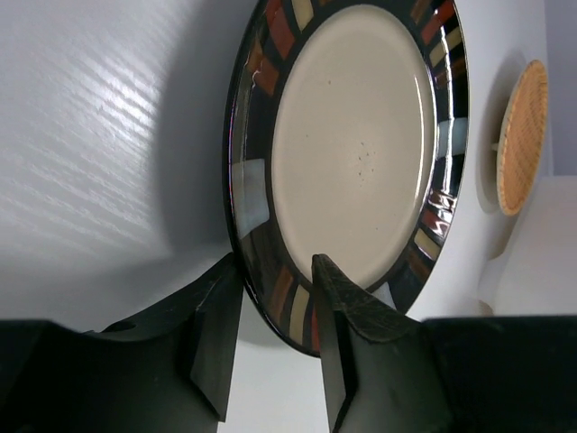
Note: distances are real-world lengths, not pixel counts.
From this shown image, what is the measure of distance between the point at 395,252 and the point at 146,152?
0.17 meters

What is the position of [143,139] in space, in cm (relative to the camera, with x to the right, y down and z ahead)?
(-5.1, -2.9, 12.2)

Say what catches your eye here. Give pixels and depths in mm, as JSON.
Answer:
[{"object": "plate", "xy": [356, 153], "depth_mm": 194}]

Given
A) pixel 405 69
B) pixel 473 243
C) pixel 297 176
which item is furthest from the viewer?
pixel 473 243

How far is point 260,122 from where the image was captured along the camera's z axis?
0.14m

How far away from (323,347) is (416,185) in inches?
6.52

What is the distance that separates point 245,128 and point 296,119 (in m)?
0.04

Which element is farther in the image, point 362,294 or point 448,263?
point 448,263

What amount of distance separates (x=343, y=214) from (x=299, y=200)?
0.04m

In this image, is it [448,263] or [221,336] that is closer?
[221,336]

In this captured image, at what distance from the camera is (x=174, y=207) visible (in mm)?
135

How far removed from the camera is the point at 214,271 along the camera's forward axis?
4.70 inches

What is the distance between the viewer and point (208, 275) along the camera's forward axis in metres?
0.12

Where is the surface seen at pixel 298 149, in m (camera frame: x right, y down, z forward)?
(0.004, -0.033, 0.163)

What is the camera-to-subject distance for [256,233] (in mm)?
142

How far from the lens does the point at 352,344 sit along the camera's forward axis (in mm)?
63

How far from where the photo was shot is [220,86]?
13.9cm

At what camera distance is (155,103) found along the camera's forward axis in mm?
122
